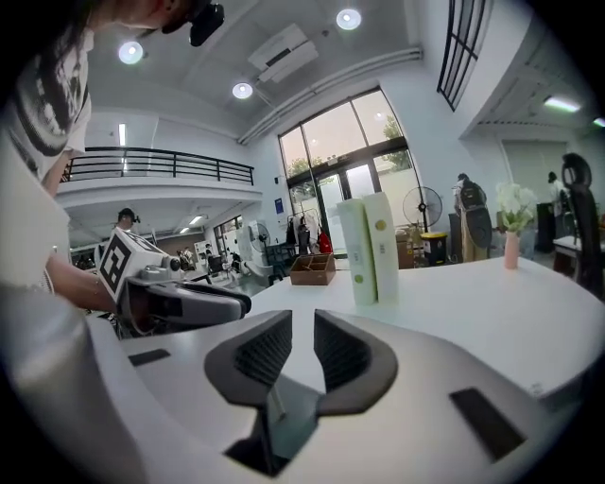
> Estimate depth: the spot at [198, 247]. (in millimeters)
5540 millimeters.
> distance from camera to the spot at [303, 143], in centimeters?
391.2 centimeters.
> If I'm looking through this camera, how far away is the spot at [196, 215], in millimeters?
4564 millimeters.
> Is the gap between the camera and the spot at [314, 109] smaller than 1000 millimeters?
No.
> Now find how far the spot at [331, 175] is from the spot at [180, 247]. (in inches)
278.5 inches.
